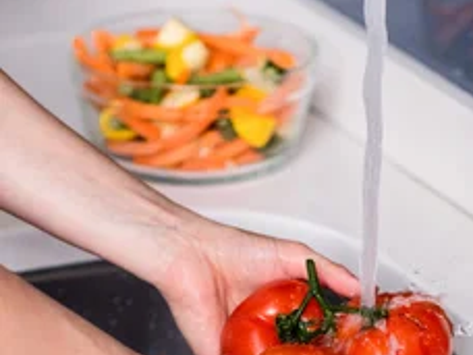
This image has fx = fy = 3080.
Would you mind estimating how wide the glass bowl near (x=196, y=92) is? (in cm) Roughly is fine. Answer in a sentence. The physical width of the glass bowl near (x=196, y=92) comes out to 16 cm.
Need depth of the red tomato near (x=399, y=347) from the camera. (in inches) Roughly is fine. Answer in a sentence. The distance between the lens and the red tomato near (x=399, y=347) is 70 in.
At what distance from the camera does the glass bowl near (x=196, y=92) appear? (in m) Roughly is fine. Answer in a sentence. The camera sees the glass bowl near (x=196, y=92) at a depth of 2.12 m.
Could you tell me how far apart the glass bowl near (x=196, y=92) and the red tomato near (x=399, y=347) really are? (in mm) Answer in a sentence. The distance separating the glass bowl near (x=196, y=92) and the red tomato near (x=399, y=347) is roughly 420 mm.
